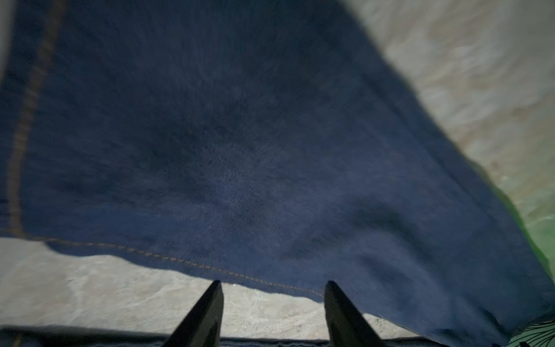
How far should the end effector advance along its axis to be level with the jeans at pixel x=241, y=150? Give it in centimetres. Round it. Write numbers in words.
Three centimetres
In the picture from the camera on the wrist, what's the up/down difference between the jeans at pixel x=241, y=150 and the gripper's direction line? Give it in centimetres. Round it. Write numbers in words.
Six centimetres up
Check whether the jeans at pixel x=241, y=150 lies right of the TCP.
No
